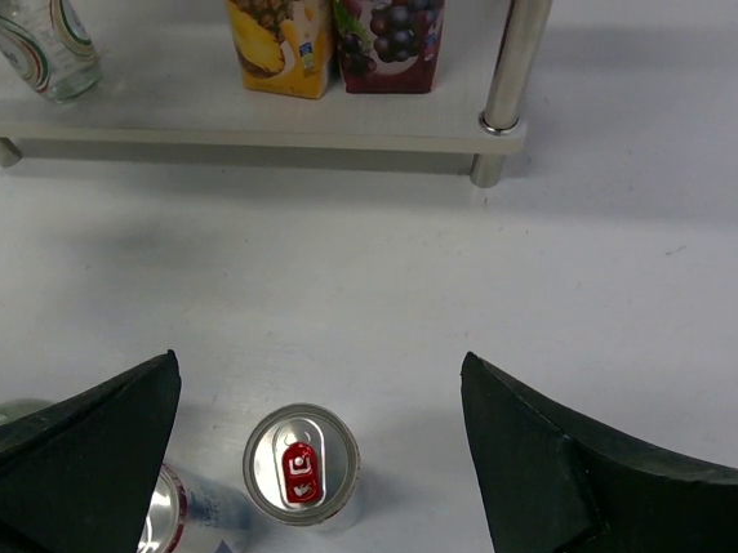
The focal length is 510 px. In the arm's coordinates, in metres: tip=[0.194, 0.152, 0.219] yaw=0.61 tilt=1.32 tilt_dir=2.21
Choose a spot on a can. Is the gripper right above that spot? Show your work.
Can: at (301, 463)
Where the gripper would land: (346, 430)
Error right in the picture ~ -0.020 m
Error up in the picture ~ -0.014 m
Picture right, in the arm's axes = (cos(yaw), sin(yaw)) = (cos(0.61), sin(0.61)) = (0.820, 0.573)
Picture up, in the arm's axes = (-sin(yaw), cos(yaw)) = (-0.573, 0.820)
Move = error right * picture right + error up * picture up = -0.020 * (0.820, 0.573) + (-0.014) * (-0.573, 0.820) = (-0.008, -0.023) m
Target = tip + move = (0.194, 0.152) + (-0.008, -0.023) = (0.186, 0.129) m
Distance to move = sqrt((-0.008)**2 + (-0.023)**2) = 0.024 m
Lined up (within 0.02 m)? 0.024 >= 0.02, so no
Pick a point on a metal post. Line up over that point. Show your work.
Metal post: at (527, 19)
Where the gripper would land: (346, 430)
Error right in the picture ~ 0.110 m
Error up in the picture ~ 0.237 m
Picture right, in the arm's axes = (cos(yaw), sin(yaw)) = (cos(0.61), sin(0.61)) = (0.820, 0.573)
Picture up, in the arm's axes = (-sin(yaw), cos(yaw)) = (-0.573, 0.820)
Move = error right * picture right + error up * picture up = 0.110 * (0.820, 0.573) + 0.237 * (-0.573, 0.820) = (-0.046, 0.257) m
Target = tip + move = (0.194, 0.152) + (-0.046, 0.257) = (0.148, 0.409) m
Distance to move = sqrt((-0.046)**2 + 0.257**2) = 0.261 m
Already lined up (within 0.02 m)? 0.261 >= 0.02, so no
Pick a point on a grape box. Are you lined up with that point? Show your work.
Grape box: at (386, 38)
Where the gripper would land: (346, 430)
Error right in the picture ~ 0.026 m
Error up in the picture ~ 0.275 m
Picture right, in the arm's axes = (cos(yaw), sin(yaw)) = (cos(0.61), sin(0.61)) = (0.820, 0.573)
Picture up, in the arm's axes = (-sin(yaw), cos(yaw)) = (-0.573, 0.820)
Move = error right * picture right + error up * picture up = 0.026 * (0.820, 0.573) + 0.275 * (-0.573, 0.820) = (-0.136, 0.240) m
Target = tip + move = (0.194, 0.152) + (-0.136, 0.240) = (0.058, 0.392) m
Distance to move = sqrt((-0.136)**2 + 0.240**2) = 0.276 m
Lined up (within 0.02 m)? 0.276 >= 0.02, so no
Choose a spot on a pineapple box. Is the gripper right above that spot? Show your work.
Pineapple box: at (283, 38)
Where the gripper would land: (346, 430)
Error right in the picture ~ -0.046 m
Error up in the picture ~ 0.277 m
Picture right, in the arm's axes = (cos(yaw), sin(yaw)) = (cos(0.61), sin(0.61)) = (0.820, 0.573)
Picture up, in the arm's axes = (-sin(yaw), cos(yaw)) = (-0.573, 0.820)
Move = error right * picture right + error up * picture up = -0.046 * (0.820, 0.573) + 0.277 * (-0.573, 0.820) = (-0.196, 0.201) m
Target = tip + move = (0.194, 0.152) + (-0.196, 0.201) = (-0.002, 0.353) m
Distance to move = sqrt((-0.196)**2 + 0.201**2) = 0.281 m
Lined up (within 0.02 m)? 0.281 >= 0.02, so no
